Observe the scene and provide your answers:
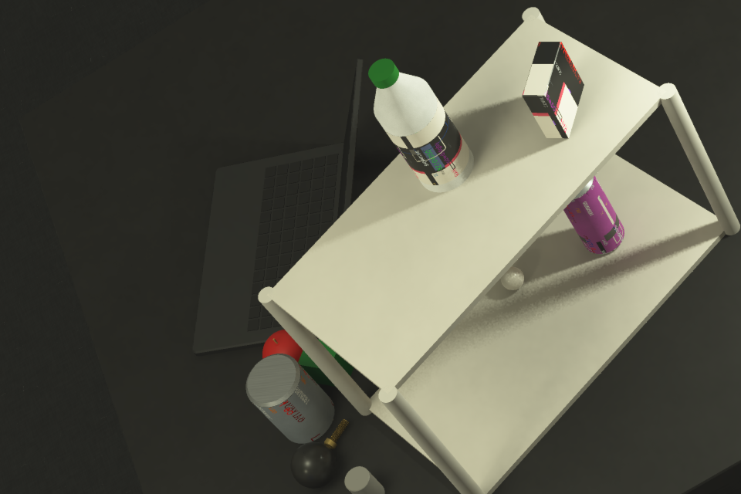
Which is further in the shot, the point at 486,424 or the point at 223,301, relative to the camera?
the point at 223,301

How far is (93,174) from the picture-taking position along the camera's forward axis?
275.4 centimetres

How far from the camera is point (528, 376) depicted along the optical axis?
7.388 feet

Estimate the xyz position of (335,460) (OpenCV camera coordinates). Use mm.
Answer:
(-43, 261, 2279)

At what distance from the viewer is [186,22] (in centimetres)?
284.7

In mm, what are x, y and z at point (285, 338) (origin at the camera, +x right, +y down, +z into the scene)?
(-108, 116, 2371)

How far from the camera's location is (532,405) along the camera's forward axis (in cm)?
222.8

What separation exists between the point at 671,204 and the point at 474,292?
1.341ft

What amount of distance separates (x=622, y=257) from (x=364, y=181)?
0.414 m

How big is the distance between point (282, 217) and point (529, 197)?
583 millimetres

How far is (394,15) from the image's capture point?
8.779ft

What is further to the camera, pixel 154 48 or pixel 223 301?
pixel 154 48

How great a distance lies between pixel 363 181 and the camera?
2.534 metres

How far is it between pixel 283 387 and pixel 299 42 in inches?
26.00

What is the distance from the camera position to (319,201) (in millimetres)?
2530

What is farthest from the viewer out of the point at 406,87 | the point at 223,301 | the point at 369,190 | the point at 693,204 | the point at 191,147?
the point at 191,147

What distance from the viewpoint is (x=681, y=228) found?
227.4 cm

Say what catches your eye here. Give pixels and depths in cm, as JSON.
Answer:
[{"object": "box", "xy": [553, 89], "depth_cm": 201.6}, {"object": "bolt", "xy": [336, 434], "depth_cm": 231.8}]
